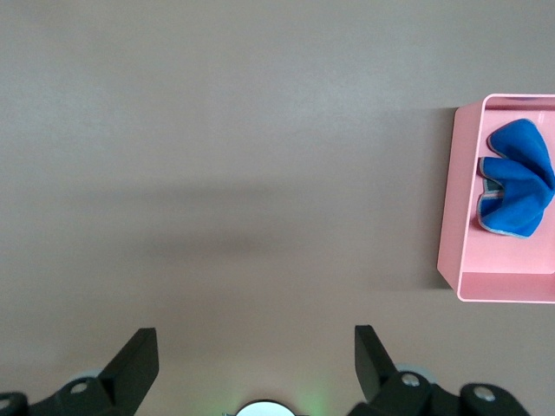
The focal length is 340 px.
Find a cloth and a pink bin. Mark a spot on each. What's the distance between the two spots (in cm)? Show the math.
Cloth: pixel (518, 188), depth ≈ 53.6 cm
Pink bin: pixel (451, 217), depth ≈ 57.4 cm
Gap in the image plane ≈ 10.1 cm
Depth gap = 57.4 - 53.6 = 3.8 cm
Straight-line distance = √(gap in the image plane² + depth gap²) = √(10.1² + 3.8²) = 10.8 cm
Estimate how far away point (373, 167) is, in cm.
59.6
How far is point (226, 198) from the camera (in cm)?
61.9
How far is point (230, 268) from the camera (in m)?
0.65
